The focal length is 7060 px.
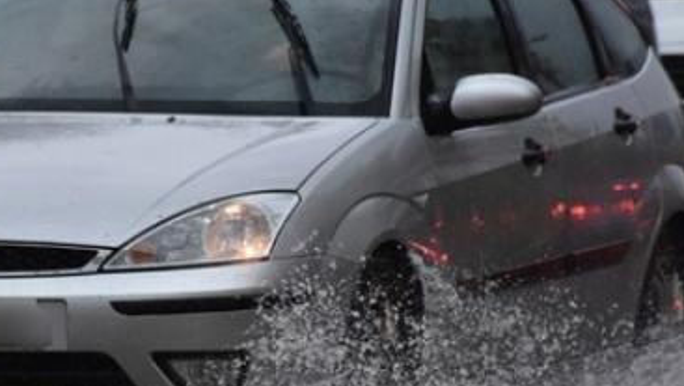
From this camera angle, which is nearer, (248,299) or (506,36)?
(248,299)

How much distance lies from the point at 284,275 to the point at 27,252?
620 millimetres

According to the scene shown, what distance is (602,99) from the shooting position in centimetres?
2089

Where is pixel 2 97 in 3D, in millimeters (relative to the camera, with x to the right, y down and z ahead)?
(-915, -257, 19035)

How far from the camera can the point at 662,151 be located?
21.4 meters

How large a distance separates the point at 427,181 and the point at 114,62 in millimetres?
1256

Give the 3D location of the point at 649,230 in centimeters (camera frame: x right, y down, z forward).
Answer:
(90, 11, 2071)

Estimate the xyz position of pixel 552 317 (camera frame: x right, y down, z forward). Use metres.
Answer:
(0.58, 0.34, 19.36)

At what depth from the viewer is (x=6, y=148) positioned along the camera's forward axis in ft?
59.1

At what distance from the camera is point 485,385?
18007mm

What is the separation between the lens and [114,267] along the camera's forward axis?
16.8 metres

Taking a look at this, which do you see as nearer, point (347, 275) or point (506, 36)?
point (347, 275)

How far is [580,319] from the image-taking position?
1967 cm

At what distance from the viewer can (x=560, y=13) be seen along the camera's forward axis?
70.1 ft

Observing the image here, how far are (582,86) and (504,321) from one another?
2340 mm

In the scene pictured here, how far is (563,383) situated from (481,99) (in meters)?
0.90

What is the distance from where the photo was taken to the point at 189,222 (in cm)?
1700

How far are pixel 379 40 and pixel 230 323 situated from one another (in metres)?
2.39

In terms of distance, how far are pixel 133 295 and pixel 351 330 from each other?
67 cm

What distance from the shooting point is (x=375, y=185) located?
58.1ft
